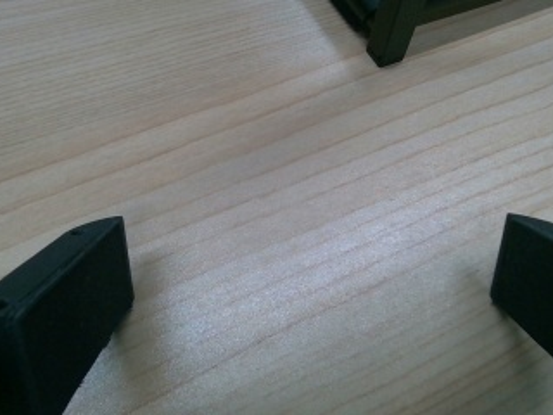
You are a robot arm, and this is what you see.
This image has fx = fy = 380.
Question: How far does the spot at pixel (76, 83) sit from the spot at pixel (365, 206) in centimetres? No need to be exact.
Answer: Roughly 15 cm.

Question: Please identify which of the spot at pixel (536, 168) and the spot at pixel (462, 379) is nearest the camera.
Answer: The nearer one is the spot at pixel (462, 379).

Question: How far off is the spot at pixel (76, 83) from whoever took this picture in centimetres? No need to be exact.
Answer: About 18 cm from the camera.

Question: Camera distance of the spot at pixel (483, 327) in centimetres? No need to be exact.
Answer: Approximately 13 cm.

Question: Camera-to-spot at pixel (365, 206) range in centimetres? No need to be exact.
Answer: About 15 cm from the camera.

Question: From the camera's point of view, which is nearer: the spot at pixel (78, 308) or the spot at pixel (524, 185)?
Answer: That's the spot at pixel (78, 308).

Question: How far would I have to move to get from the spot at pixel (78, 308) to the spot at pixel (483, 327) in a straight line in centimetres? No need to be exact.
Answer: I'd say 13 cm.

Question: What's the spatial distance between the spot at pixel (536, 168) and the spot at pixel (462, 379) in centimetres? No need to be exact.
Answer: They're about 10 cm apart.

